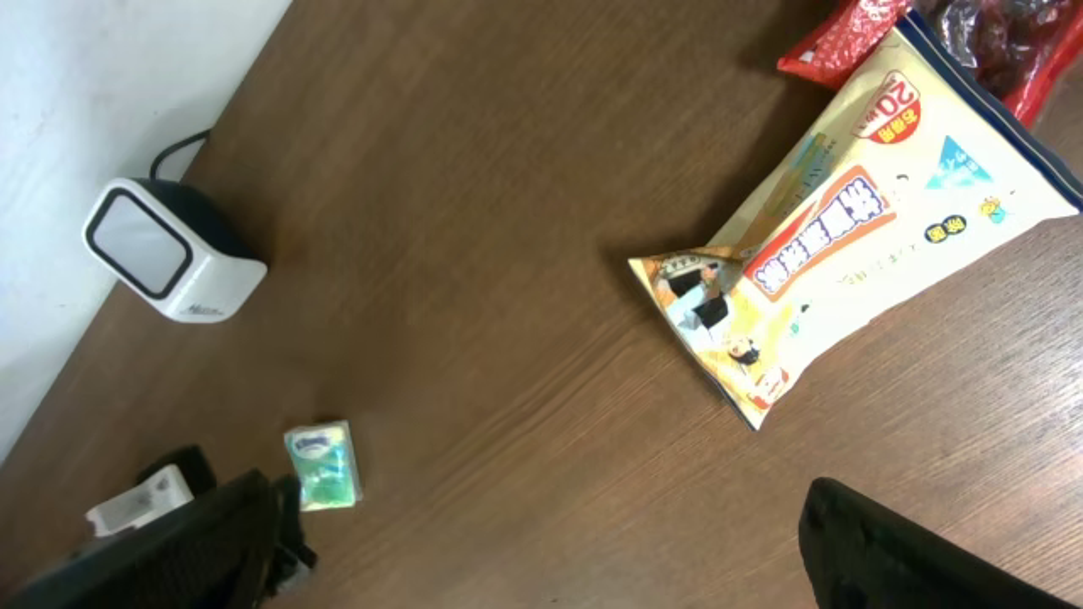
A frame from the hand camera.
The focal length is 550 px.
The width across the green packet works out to 5.5 centimeters.
